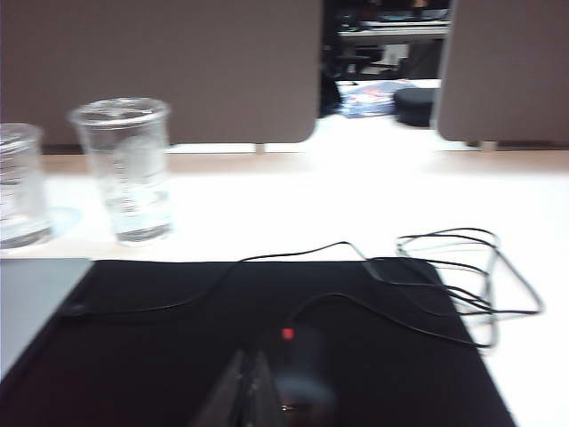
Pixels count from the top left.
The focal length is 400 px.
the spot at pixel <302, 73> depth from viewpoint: 66.3 cm
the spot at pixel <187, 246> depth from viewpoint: 44.9 cm
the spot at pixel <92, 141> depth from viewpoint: 39.2 cm
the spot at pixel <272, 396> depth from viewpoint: 8.2 cm
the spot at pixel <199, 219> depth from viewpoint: 50.7 cm
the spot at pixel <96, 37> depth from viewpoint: 63.0 cm
